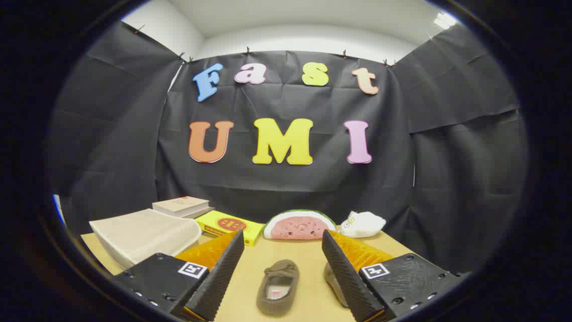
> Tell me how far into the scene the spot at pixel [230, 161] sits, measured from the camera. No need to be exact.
About 96 centimetres
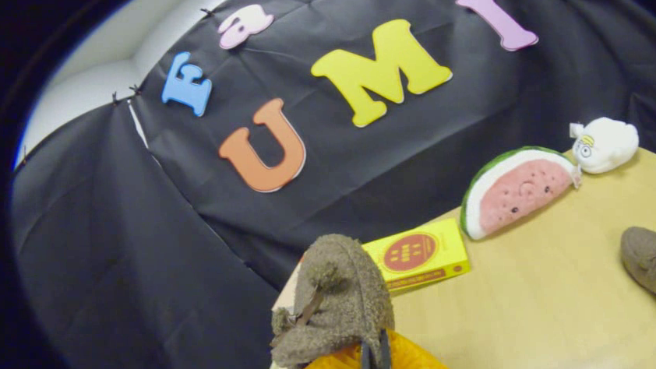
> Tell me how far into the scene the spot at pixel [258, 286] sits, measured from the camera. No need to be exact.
About 101 centimetres
